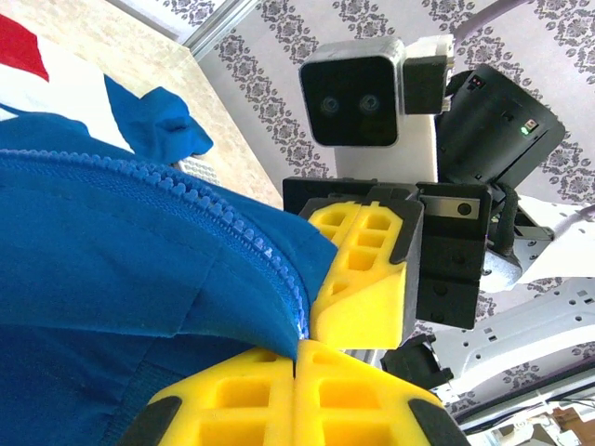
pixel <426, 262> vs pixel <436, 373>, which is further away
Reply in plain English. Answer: Of pixel <426, 262> and pixel <436, 373>, the camera is farther from pixel <436, 373>.
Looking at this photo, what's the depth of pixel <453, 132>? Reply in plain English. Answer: From where the picture was taken, pixel <453, 132> is about 8.8 inches away.
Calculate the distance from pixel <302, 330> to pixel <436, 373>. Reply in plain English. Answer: Pixel <302, 330> and pixel <436, 373> are 15.7 inches apart.
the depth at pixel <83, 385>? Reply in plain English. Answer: The camera is separated from pixel <83, 385> by 3.8 inches.
